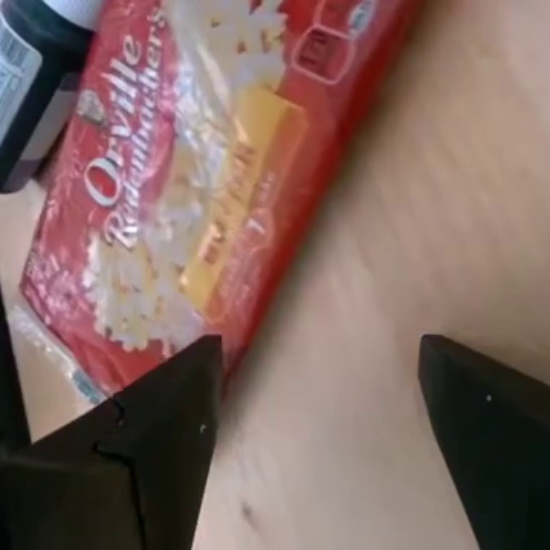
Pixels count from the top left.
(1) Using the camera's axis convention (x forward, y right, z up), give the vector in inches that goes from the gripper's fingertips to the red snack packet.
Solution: 0.6, -0.9, 2.6
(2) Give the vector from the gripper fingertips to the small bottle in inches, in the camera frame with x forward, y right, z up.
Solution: 2.6, -4.1, 3.1
